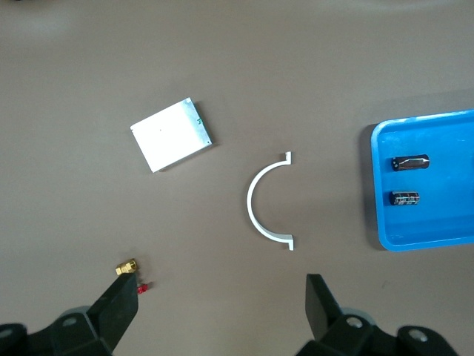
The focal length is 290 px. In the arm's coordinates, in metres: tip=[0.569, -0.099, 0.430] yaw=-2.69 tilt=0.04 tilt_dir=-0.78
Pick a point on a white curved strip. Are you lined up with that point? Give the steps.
White curved strip: at (280, 237)
Going straight down, the gripper lands at: (237, 199)
Offset right in the image: about 0.086 m
Offset up in the image: about -0.077 m
Image right, in the arm's axes = (cos(yaw), sin(yaw)) = (cos(-2.69), sin(-2.69)) = (-0.900, -0.436)
Image up, in the arm's axes = (-sin(yaw), cos(yaw)) = (0.436, -0.900)
Move = offset right * image right + offset up * image up = 0.086 * (-0.900, -0.436) + (-0.077) * (0.436, -0.900) = (-0.111, 0.032) m
Target = tip + move = (0.569, -0.099) + (-0.111, 0.032) = (0.458, -0.067) m
Distance to move = sqrt((-0.111)^2 + 0.032^2) = 0.116 m
Lined up (within 0.02 m)? 0.116 >= 0.02, so no
